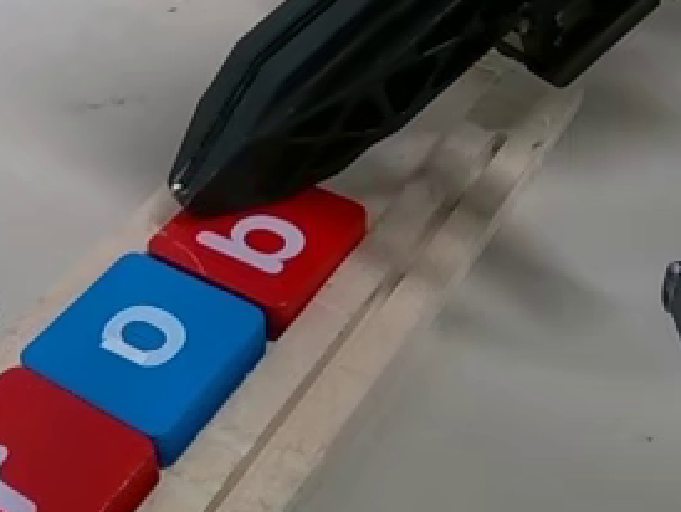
which farther point 38,93 or point 615,242: point 38,93
which farther point 78,500 or the long pale wooden tray at pixel 306,403: the long pale wooden tray at pixel 306,403
which farther point 200,3 or point 510,451: point 200,3
which farther point 562,21 or point 150,65: point 150,65
